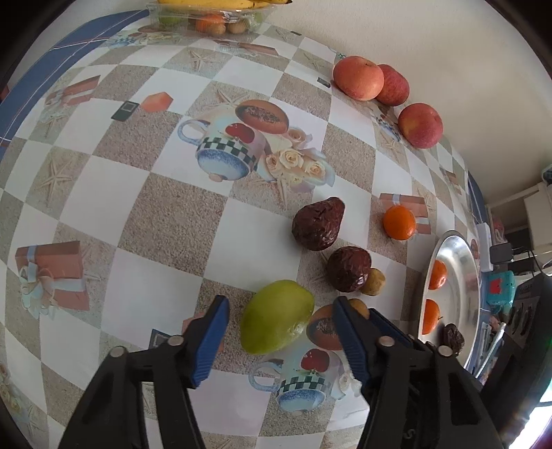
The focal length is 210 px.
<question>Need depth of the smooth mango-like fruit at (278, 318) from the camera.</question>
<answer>4.3 inches</answer>
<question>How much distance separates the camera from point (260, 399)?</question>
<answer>5.0 inches</answer>
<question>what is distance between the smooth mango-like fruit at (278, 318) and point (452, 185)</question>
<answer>17.1 inches</answer>
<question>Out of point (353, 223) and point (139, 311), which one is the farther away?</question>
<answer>point (353, 223)</answer>
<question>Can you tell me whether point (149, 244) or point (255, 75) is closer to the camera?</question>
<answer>point (149, 244)</answer>
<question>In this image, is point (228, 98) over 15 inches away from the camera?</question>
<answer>no</answer>
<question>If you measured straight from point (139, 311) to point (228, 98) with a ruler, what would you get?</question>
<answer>7.7 inches</answer>
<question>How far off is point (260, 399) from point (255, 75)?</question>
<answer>12.1 inches</answer>
